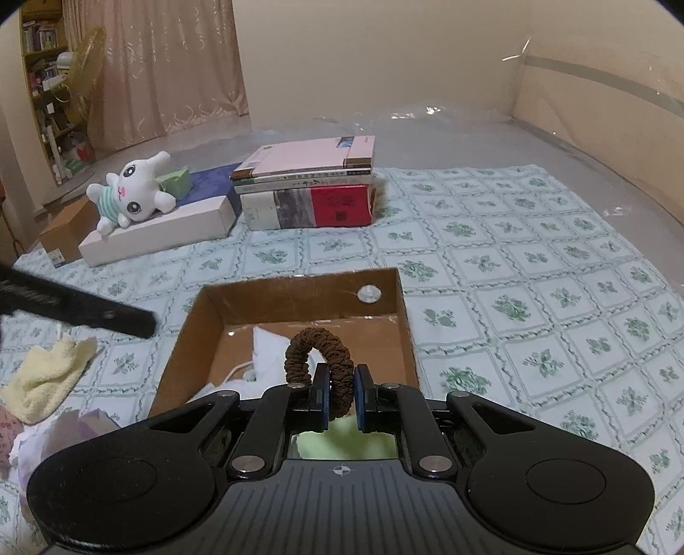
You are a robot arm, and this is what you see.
Taking the point at 452,350 as the reference, how far behind it is the point at 434,87 in depth? Reply in plain English.
Relative to the point at 452,350, the point at 434,87 is further back by 31.1 in.
Taking the point at 241,309 as the reference, how far behind it is the point at 470,139 in depth? Reply in plain English.
Relative to the point at 241,309, the point at 470,139 is further back by 20.1 in.
Taking the point at 279,536 as the reference, how far behind it is the point at 245,48 in depth? Reply in plain English.
Relative to the point at 279,536, the point at 245,48 is further back by 35.2 in.
What distance separates the point at 548,199 from the camera? Reply in plain English.
From the lens, the point at 548,199 is about 21.5 in away.
What's the straight distance from the point at 434,87 over to the point at 241,309? Reply in plain English.
From the point at 434,87 to the point at 241,309 it is 50.2 in.
